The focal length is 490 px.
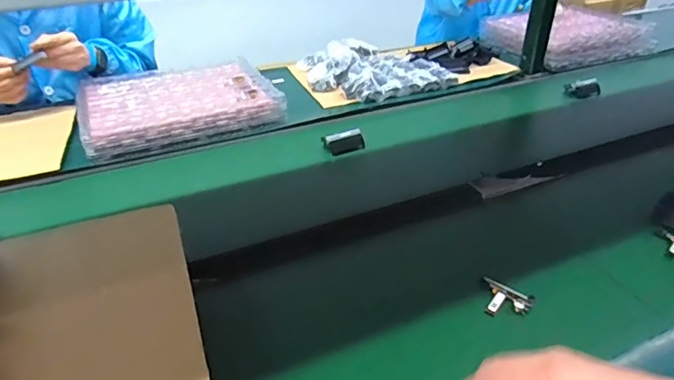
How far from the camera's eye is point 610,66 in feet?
4.14

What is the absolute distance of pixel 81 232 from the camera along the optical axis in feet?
1.91

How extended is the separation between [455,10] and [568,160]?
0.66 metres

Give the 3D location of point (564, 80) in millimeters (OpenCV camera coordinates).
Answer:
(538, -258, 1140)

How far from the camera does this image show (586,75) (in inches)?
48.09

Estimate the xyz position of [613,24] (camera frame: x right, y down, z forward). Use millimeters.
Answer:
(774, -463, 1344)

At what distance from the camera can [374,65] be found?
1194 mm

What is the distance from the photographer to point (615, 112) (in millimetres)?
1206

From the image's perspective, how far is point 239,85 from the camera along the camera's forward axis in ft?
3.37

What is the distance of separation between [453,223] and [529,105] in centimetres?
49.5

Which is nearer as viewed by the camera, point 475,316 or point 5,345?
point 5,345

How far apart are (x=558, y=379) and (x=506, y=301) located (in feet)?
0.85

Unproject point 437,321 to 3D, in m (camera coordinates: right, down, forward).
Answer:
(0.117, 0.153, 0.572)

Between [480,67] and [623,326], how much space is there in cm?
73.2

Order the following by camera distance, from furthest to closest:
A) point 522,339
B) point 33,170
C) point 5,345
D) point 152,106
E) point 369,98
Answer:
point 369,98 → point 152,106 → point 33,170 → point 522,339 → point 5,345

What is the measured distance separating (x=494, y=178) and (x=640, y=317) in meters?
0.28

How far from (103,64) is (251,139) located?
41.7 cm

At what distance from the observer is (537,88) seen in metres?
1.15

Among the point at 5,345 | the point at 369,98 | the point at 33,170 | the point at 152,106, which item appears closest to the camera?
the point at 5,345

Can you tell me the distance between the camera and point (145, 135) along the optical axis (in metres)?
0.85

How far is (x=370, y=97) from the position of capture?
1060 mm

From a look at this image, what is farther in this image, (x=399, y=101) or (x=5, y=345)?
(x=399, y=101)

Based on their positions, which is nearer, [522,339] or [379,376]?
[379,376]
